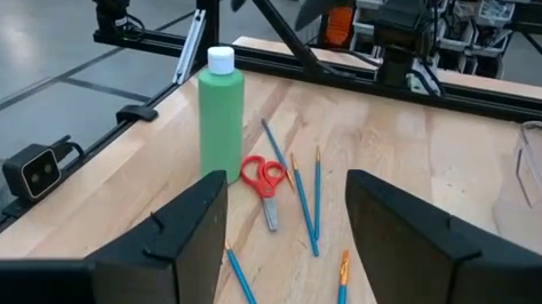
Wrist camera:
Q: Left or right of the claw is the green bottle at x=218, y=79?
A: left
